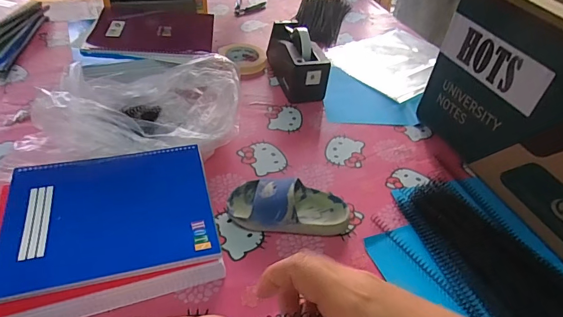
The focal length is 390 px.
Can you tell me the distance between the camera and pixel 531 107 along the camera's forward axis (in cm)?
57.8

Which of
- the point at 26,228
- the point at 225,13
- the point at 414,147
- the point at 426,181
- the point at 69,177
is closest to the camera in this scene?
the point at 26,228

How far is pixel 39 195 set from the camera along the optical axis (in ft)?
1.667

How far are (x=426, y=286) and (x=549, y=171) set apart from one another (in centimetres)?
25.4

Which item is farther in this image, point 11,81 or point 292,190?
point 11,81

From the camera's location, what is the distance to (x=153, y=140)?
0.617 meters

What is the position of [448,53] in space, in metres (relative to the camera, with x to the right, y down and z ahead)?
(0.301, -0.189, 0.703)

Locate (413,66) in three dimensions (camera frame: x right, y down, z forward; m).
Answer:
(0.347, -0.240, 1.020)

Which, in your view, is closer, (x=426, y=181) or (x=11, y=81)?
(x=426, y=181)

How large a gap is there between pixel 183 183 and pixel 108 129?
151 millimetres

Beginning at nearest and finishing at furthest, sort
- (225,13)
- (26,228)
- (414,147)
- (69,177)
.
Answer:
1. (26,228)
2. (69,177)
3. (414,147)
4. (225,13)

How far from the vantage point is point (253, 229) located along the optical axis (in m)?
0.560

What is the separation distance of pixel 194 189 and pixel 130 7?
0.629m

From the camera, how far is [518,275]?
1.711 feet

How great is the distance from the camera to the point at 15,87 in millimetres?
764

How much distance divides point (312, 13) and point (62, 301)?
934 mm

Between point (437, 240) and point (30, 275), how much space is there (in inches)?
21.01

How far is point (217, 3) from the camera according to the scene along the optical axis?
44.86 inches

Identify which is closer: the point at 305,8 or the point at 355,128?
the point at 355,128

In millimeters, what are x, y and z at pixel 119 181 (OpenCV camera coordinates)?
(-230, 32, 553)

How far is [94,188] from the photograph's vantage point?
1.759ft

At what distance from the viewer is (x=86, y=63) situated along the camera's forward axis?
28.31 inches

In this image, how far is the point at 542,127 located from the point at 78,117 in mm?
683
